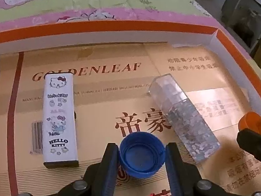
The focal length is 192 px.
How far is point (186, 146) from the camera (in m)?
0.151
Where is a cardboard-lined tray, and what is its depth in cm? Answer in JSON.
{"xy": [101, 32], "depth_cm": 20.1}
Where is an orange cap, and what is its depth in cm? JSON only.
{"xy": [251, 123], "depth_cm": 14.9}
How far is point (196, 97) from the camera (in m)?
0.191
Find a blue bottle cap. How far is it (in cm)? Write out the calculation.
Pixel: (142, 156)
Edges: (142, 131), (142, 178)
Size in the image = 178 - 131 = 47 px
Physical size ≈ 3.1 cm
Depth = focal length * physical size / size in the image = 192 * 3.1 / 47 = 12.7 cm
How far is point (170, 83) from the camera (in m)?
0.165
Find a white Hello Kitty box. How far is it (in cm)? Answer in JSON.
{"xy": [60, 120], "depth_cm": 12.8}
